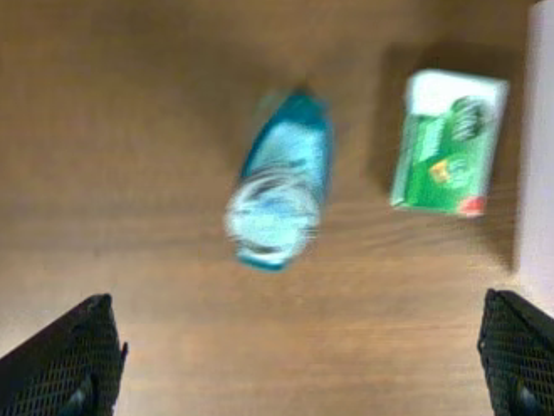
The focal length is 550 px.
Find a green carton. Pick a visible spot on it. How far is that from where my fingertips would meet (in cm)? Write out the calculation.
Where the fingertips would meet: pixel (301, 322), depth ≈ 9.5 cm
Green carton: pixel (452, 101), depth ≈ 34.1 cm
Forward = object depth − fingertip depth = 34.1 − 9.5 = 24.6 cm
Right of the fingertips ≈ 9.2 cm
Down from the fingertips ≈ -5.2 cm
Total distance = √(forward² + right² + down²) = √(24.6² + 9.2² + (-5.2)²) = 26.8 cm
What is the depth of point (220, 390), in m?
0.396
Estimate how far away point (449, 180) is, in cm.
34.6
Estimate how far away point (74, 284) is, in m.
0.390
